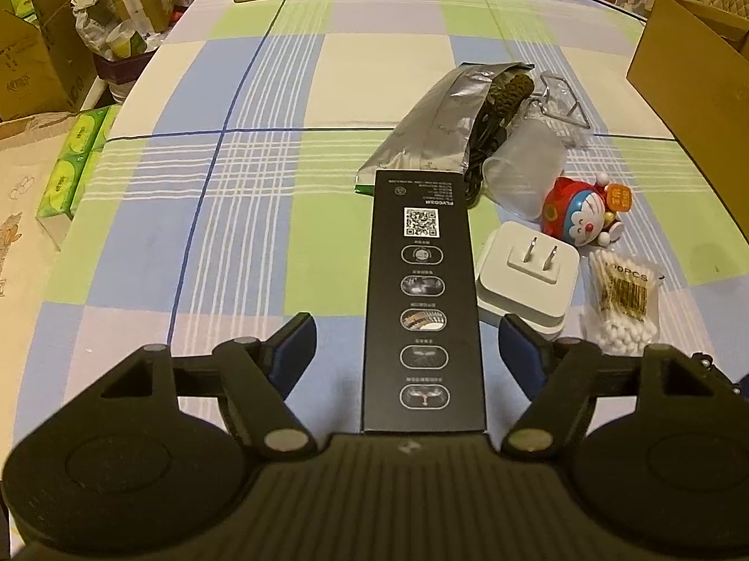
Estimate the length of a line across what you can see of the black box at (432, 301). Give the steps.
Physical span ≈ 4.3 cm
Opposite edges: (367, 301), (476, 301)
Apparent span = 476 − 367 = 109 px
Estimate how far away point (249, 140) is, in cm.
32.4
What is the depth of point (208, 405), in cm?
19.0
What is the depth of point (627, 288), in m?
0.236
